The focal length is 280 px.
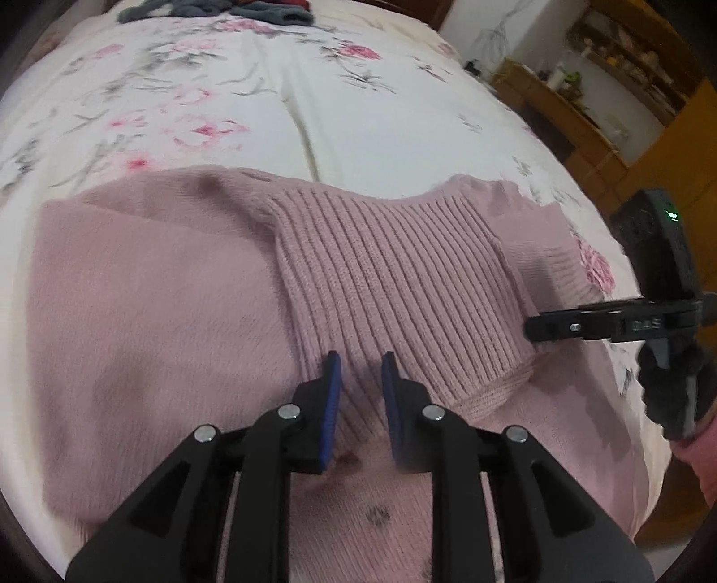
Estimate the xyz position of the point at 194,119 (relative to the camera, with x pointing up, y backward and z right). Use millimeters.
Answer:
(148, -166, -140)

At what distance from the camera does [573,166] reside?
1152 millimetres

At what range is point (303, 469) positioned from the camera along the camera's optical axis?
0.064 meters

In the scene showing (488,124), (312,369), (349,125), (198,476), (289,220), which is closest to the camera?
(198,476)

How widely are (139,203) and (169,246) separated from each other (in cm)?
4.1

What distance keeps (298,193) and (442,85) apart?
0.515 metres

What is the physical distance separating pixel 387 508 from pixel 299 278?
0.380 ft

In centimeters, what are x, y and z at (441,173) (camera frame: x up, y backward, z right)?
(11.4, -23.3, 7.6)

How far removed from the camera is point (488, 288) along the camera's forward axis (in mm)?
161

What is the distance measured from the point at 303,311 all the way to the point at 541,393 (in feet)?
0.566

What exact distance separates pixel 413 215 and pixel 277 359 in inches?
4.77

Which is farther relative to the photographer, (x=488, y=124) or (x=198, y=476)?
(x=488, y=124)

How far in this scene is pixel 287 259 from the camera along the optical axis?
0.130 meters

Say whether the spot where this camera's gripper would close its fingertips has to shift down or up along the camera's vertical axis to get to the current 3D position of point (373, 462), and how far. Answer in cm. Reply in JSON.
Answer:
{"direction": "down", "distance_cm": 3.9}

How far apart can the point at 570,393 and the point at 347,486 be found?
0.193 m

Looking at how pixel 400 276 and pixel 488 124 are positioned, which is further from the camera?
pixel 488 124

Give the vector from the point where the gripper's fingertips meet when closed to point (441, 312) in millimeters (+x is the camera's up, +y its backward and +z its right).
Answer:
(25, -11, 43)

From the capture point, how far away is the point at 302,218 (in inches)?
5.48

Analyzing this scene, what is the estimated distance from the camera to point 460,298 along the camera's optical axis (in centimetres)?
15.0

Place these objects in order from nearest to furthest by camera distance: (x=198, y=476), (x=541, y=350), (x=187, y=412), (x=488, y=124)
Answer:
(x=198, y=476) → (x=187, y=412) → (x=541, y=350) → (x=488, y=124)

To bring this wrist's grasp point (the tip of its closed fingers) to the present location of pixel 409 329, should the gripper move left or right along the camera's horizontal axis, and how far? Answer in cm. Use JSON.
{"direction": "right", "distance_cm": 2.4}

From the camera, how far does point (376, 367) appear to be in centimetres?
12.1

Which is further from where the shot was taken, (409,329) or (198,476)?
(409,329)

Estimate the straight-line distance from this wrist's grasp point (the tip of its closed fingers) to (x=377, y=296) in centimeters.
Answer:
3.6

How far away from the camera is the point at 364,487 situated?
99mm

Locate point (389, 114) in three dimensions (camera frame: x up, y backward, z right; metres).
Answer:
(0.211, -0.271, 0.034)

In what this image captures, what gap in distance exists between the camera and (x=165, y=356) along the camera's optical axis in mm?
91
